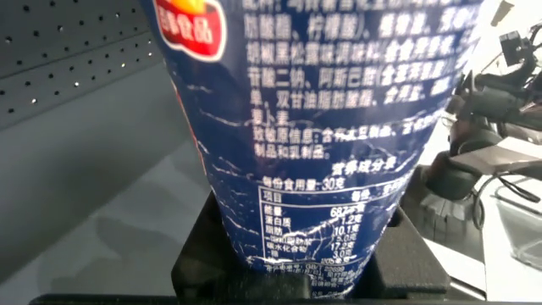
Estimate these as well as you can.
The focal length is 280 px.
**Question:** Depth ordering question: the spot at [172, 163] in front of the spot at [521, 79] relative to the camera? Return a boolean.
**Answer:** true

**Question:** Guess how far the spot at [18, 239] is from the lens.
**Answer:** 23.3 cm

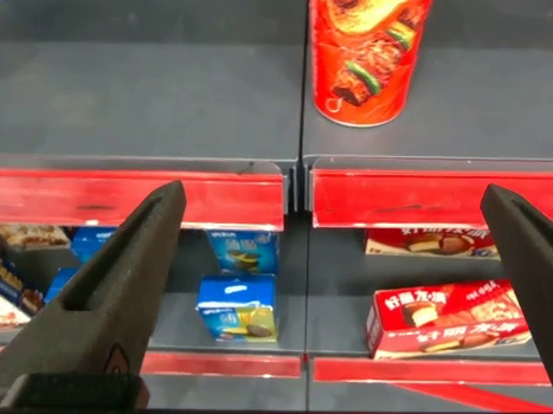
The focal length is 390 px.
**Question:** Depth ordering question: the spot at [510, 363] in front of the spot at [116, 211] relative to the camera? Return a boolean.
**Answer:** false

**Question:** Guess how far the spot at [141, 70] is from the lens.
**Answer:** 32.3 cm

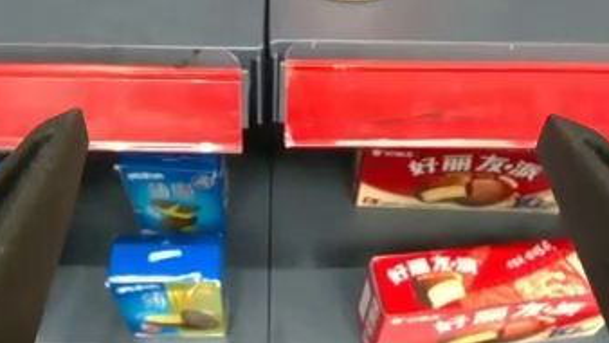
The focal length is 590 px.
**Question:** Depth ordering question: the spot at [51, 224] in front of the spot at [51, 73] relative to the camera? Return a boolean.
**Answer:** true

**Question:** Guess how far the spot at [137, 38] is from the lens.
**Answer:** 26.0 cm

